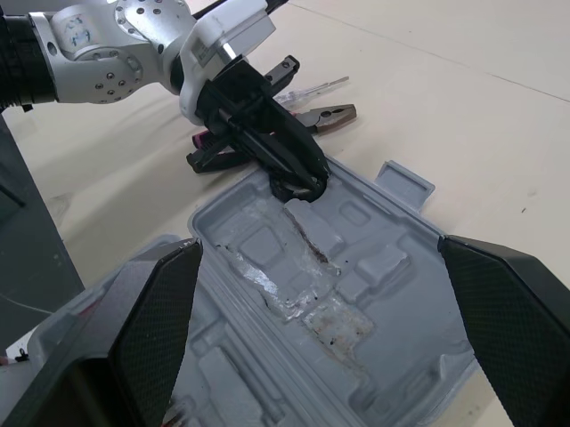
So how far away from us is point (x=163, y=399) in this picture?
7.3 centimetres.
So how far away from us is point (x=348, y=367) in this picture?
18.6 centimetres.
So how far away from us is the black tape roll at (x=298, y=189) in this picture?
25.6 centimetres.
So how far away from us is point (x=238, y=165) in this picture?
30.0 centimetres.
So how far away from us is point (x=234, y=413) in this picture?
17.8 centimetres.
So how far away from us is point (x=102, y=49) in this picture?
23.7 centimetres.
